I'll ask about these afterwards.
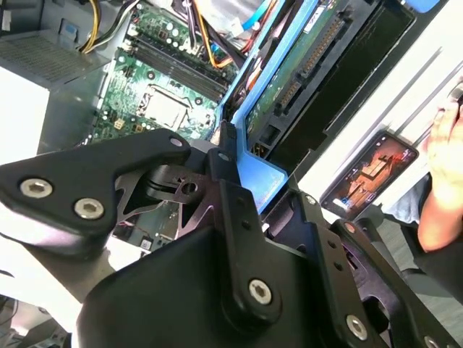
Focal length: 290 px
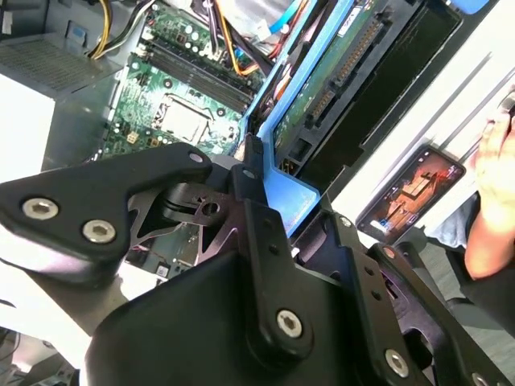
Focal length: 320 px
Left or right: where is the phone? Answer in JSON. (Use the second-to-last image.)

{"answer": "right"}

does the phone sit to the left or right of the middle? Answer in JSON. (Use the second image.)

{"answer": "right"}

